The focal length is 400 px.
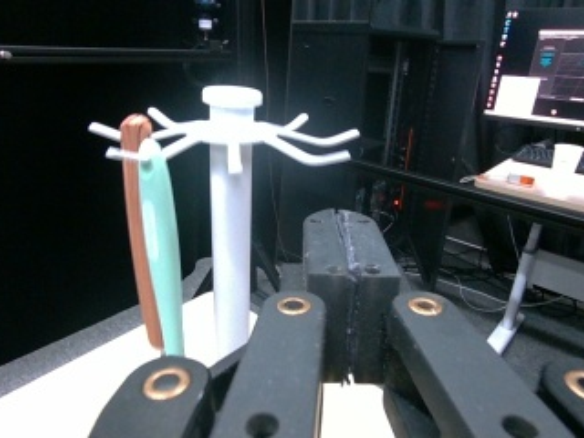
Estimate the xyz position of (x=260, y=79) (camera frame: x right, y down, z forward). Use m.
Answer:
(-0.116, -0.513, 1.458)

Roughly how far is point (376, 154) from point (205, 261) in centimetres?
100.3

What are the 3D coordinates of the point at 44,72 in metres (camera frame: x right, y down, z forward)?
(-0.686, -0.409, 1.112)

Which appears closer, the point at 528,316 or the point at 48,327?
the point at 48,327

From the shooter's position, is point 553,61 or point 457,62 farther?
point 457,62

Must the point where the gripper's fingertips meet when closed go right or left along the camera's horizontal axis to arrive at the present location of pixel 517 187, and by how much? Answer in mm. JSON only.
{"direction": "right", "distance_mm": 602}

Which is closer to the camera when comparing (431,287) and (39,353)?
(39,353)

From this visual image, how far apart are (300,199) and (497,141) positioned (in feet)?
3.036

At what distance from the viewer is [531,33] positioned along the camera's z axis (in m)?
1.286

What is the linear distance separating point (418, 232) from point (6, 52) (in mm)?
1716

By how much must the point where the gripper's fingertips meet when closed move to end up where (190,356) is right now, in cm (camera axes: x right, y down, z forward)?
(-17.0, 20.9, 51.3)

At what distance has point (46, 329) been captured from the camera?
4.463 ft

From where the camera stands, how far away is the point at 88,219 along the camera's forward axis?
1345 millimetres

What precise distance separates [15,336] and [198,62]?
110.1cm

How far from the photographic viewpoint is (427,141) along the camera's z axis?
5.778 ft

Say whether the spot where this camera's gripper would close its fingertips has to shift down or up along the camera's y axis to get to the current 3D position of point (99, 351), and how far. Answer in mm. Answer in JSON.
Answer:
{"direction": "down", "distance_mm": 203}

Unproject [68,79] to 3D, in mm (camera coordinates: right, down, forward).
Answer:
(-649, -406, 1162)

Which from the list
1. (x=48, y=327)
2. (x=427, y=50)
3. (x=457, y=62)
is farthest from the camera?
(x=427, y=50)

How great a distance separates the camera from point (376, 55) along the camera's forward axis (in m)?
1.998

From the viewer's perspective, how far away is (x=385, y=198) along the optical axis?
83.46 inches

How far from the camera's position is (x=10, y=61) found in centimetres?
97.6

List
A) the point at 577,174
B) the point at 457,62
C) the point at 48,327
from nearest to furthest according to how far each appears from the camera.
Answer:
the point at 577,174
the point at 48,327
the point at 457,62

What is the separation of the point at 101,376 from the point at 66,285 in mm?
918

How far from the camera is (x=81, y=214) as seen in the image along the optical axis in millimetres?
1323

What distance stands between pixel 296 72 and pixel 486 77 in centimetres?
82.1

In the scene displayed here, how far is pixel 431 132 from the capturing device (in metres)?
1.719

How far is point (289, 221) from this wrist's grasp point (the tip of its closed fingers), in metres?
1.746
